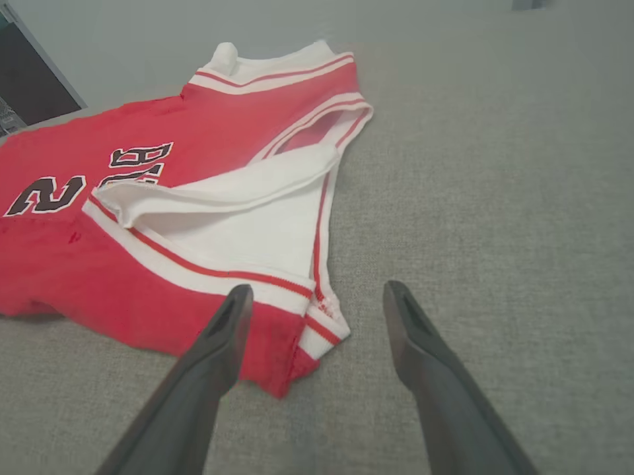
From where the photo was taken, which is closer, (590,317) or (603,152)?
(590,317)

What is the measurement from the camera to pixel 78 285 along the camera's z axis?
16.3 centimetres

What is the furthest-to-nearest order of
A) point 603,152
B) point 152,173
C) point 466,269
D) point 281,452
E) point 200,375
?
point 152,173, point 603,152, point 466,269, point 281,452, point 200,375

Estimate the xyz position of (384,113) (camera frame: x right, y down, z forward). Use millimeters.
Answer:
(45, -83, 218)

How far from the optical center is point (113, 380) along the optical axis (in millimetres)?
143

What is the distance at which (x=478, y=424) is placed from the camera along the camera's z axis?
0.201 feet

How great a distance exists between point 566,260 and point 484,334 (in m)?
0.05

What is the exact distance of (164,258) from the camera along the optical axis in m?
0.16

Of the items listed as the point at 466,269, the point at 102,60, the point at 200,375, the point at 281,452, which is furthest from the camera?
the point at 102,60

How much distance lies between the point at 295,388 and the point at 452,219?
0.10m

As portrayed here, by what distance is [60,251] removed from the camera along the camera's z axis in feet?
0.63

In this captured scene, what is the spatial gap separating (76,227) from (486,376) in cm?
23.1

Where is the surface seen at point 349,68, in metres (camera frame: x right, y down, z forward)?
(0.024, -0.127, 0.244)

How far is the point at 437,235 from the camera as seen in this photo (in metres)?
0.15

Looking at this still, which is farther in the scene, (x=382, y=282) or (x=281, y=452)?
(x=382, y=282)

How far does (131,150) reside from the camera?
26.2 centimetres

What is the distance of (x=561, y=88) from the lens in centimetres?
19.9

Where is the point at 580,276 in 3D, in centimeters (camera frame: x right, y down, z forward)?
(9.9, 1.5, 12.2)

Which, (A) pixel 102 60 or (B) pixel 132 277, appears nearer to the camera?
(B) pixel 132 277

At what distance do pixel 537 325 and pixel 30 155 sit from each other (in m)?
0.44

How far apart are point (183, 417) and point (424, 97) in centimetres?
22.7

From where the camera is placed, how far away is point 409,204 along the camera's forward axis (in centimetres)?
16.0

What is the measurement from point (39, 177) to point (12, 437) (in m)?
0.23
